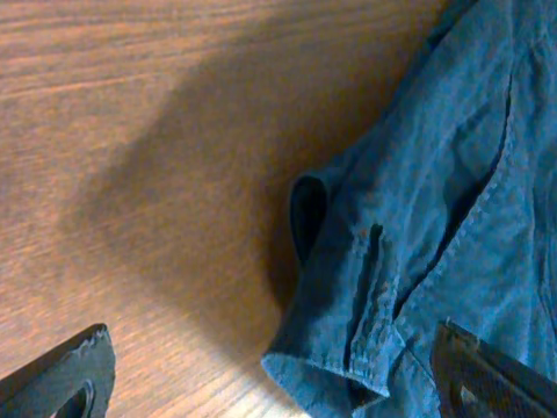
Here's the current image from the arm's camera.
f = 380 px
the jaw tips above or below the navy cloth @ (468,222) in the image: below
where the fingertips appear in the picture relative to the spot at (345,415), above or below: above
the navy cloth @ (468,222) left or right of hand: right
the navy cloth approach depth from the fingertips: 8.7 cm
